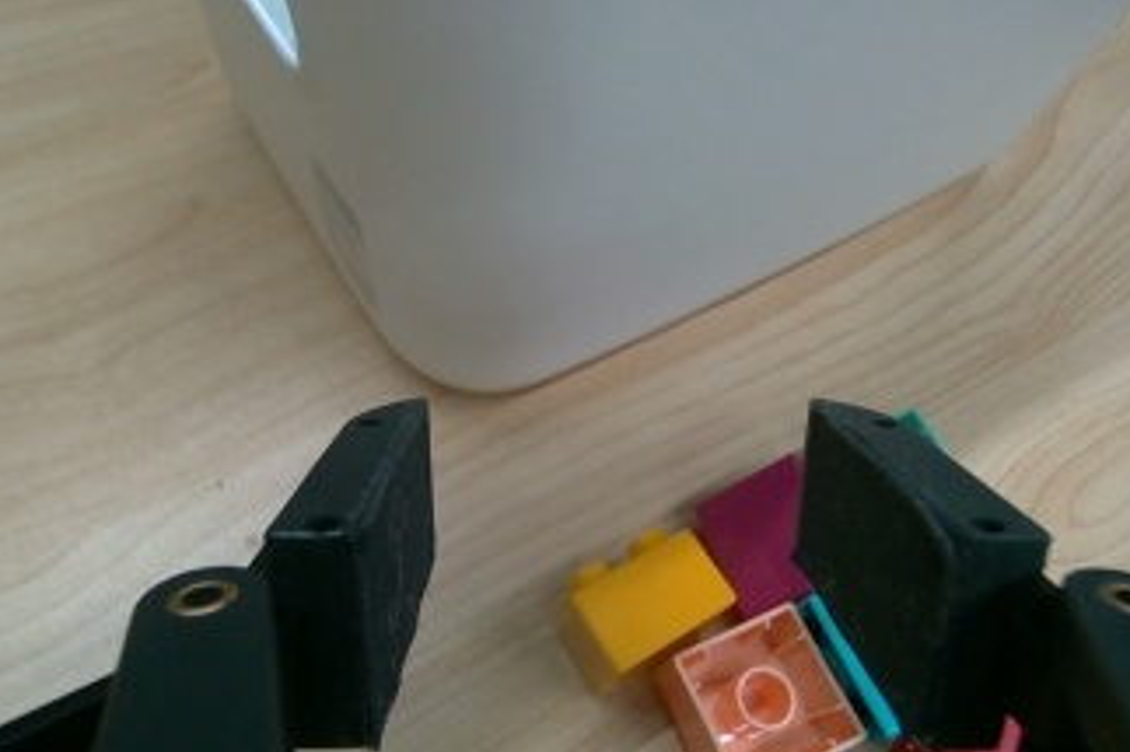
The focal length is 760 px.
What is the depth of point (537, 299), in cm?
17.1
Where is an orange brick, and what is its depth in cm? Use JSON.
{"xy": [760, 690], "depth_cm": 16.9}
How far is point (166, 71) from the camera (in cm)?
26.5
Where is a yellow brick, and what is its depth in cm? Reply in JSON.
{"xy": [648, 603], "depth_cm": 16.1}
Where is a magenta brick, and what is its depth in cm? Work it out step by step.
Position in the image: (753, 522)
Edge pixels: (743, 481), (801, 597)
Apparent size = √((801 - 743)² + (597 - 481)²) = 130 px
Real size ≈ 3.0 cm
Distance = focal length · real size / apparent size = 760 · 3.0 / 130 = 17.5 cm
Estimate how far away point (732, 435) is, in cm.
21.9
